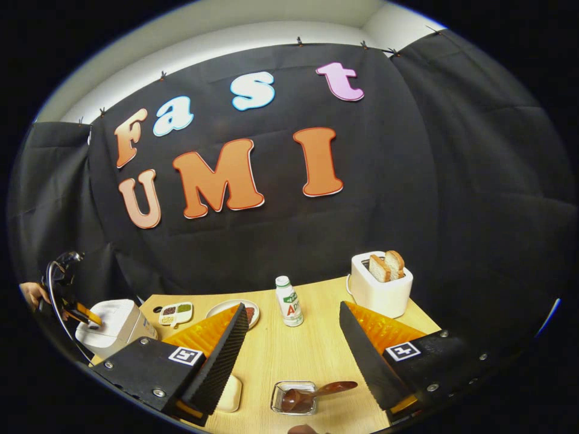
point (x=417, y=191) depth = 72.5 centimeters
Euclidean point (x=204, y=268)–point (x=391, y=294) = 80.0 centimeters
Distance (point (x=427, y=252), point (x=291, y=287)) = 72.6 centimeters
